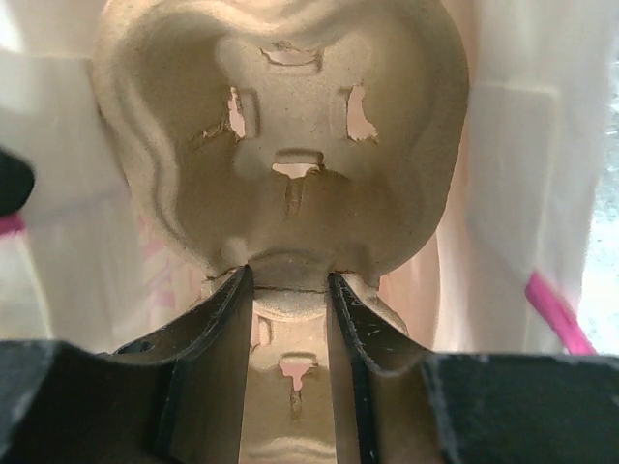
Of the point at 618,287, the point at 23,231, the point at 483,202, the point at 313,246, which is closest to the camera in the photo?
the point at 23,231

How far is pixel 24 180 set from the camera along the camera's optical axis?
0.292 ft

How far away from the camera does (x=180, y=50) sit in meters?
0.121

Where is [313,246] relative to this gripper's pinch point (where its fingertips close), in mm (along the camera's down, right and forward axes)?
(-13, 8, -6)

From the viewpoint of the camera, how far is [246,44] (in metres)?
0.130

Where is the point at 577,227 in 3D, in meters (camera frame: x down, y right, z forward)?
(-0.003, 0.128, 0.177)

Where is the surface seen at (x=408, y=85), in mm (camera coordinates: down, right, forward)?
(-46, 31, 116)

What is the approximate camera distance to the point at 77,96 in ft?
0.373

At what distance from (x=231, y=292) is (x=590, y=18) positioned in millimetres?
165

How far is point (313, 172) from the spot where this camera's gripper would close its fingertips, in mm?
47

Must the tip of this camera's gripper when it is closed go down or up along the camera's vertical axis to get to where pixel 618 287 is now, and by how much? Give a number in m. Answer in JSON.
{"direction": "down", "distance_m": 0.021}

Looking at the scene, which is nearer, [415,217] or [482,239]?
[415,217]

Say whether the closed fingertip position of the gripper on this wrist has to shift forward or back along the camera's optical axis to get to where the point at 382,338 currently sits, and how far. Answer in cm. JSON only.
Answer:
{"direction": "back", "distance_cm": 6.3}

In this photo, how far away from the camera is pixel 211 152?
0.147 m

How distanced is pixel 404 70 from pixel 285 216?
2.70 inches

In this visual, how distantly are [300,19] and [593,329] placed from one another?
0.324 m

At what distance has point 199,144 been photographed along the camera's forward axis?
14.1cm

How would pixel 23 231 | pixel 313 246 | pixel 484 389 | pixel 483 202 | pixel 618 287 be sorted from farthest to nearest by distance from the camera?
pixel 618 287
pixel 483 202
pixel 313 246
pixel 23 231
pixel 484 389

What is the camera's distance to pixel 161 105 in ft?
0.410

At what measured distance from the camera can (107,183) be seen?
0.412ft

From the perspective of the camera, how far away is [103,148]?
0.122 metres

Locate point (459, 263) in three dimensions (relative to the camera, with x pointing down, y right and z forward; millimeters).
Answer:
(16, 83, 207)

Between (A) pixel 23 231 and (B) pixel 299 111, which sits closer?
(A) pixel 23 231

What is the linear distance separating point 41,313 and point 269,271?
73mm

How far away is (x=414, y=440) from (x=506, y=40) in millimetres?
174

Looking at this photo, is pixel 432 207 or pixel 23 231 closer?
pixel 23 231

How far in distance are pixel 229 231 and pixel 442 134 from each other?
0.086 meters
